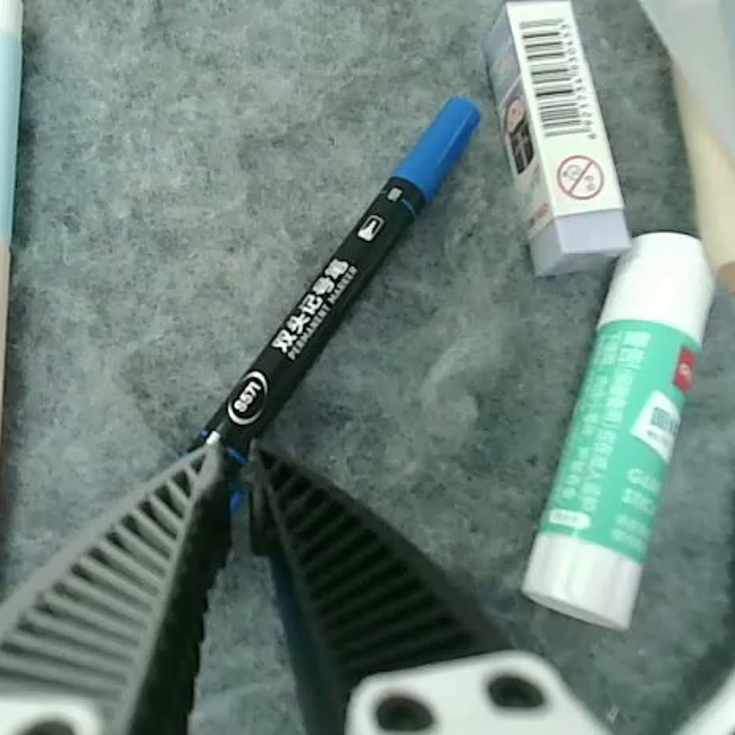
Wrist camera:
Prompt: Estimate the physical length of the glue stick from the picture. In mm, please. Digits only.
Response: 86

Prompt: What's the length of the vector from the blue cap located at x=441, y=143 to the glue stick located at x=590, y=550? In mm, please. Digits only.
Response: 95

